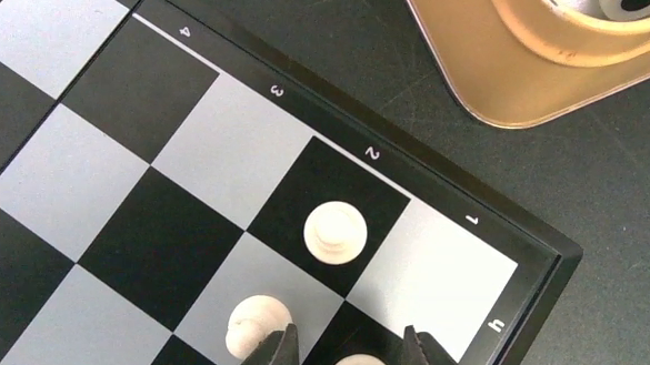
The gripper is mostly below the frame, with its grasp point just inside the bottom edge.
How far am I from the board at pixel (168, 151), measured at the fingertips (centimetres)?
Something like 7 cm.
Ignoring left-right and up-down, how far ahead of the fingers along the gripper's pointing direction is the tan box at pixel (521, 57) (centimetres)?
Roughly 3 cm.
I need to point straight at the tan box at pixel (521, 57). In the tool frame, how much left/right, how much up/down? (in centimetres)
Go 4 cm right and 6 cm up.
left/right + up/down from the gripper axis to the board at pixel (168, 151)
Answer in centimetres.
Move the gripper 5 cm left and 3 cm up.
